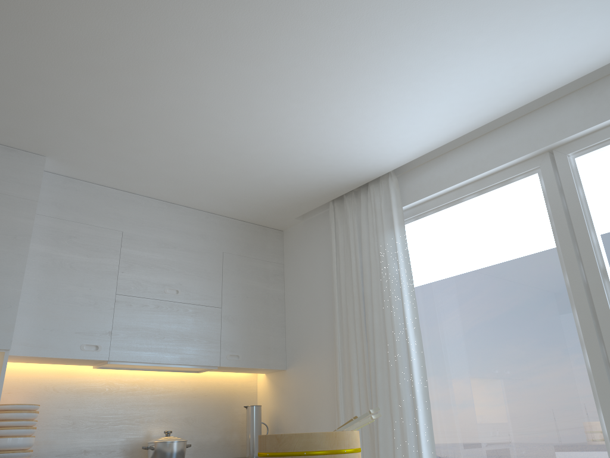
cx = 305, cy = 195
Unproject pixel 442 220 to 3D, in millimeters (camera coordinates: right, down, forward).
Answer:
(893, 159, 3413)

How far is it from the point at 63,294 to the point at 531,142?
2903mm

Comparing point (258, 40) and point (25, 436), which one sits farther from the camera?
point (25, 436)

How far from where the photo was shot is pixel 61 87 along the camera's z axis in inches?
103

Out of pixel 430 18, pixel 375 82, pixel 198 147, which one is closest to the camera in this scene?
pixel 430 18

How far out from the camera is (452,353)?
313cm

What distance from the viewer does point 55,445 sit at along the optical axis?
10.7 feet

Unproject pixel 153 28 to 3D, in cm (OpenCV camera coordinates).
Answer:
(-65, -72, 228)

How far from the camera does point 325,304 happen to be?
394 cm

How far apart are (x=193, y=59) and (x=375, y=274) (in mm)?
1854

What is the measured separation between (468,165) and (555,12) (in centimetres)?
114

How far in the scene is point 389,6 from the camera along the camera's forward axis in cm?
222

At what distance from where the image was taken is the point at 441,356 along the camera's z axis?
125 inches

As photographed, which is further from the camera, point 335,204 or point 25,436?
point 335,204

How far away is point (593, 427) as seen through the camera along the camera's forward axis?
2.47 meters

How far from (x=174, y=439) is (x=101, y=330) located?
885 mm

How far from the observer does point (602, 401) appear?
2.43 metres

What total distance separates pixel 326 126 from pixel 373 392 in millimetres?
1652

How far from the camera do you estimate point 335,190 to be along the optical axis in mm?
3862

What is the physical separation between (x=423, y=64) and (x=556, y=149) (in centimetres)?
95

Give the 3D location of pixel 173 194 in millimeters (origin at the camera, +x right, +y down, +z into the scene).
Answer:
(-949, -11, 3808)

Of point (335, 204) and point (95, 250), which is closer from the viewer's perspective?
point (95, 250)

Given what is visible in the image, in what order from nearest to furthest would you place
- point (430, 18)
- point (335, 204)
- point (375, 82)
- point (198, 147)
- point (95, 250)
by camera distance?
point (430, 18) → point (375, 82) → point (198, 147) → point (95, 250) → point (335, 204)
